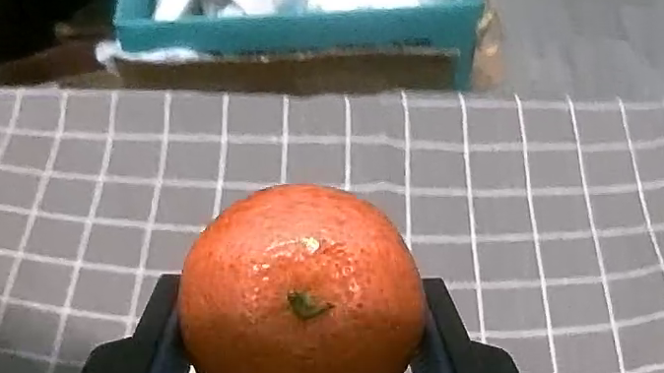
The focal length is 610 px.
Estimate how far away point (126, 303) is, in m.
0.338
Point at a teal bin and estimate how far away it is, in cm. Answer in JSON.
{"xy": [448, 23], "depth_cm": 54.6}
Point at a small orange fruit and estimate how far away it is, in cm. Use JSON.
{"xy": [300, 298], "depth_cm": 9.0}
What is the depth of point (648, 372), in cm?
28.2
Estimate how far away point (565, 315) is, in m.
0.320
